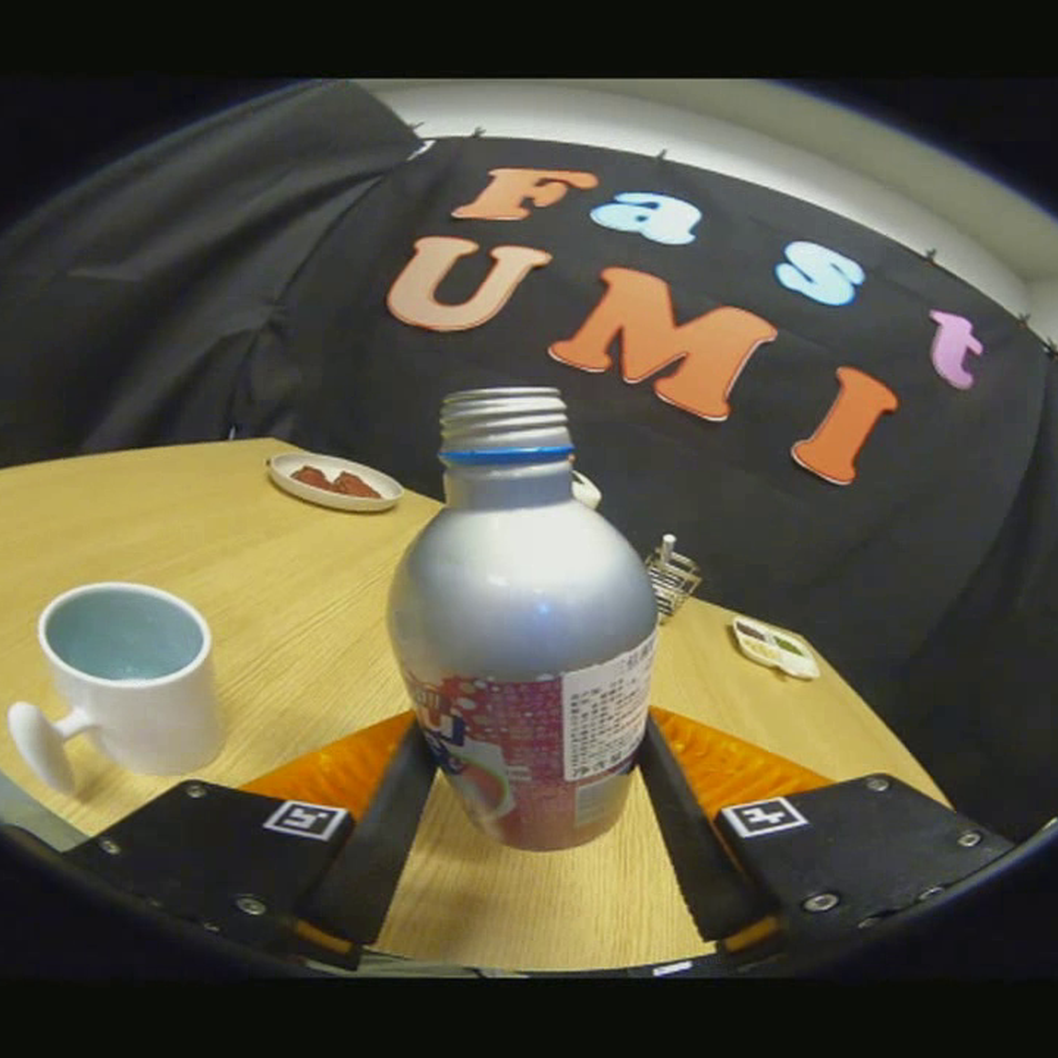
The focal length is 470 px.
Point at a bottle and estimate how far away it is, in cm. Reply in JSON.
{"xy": [525, 632], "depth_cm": 9.5}
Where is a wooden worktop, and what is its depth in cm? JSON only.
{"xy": [231, 544], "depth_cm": 42.2}
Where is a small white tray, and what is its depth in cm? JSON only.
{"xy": [776, 647], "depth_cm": 71.1}
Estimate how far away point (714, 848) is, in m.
0.07
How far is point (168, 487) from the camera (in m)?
0.47
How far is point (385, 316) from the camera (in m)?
0.89
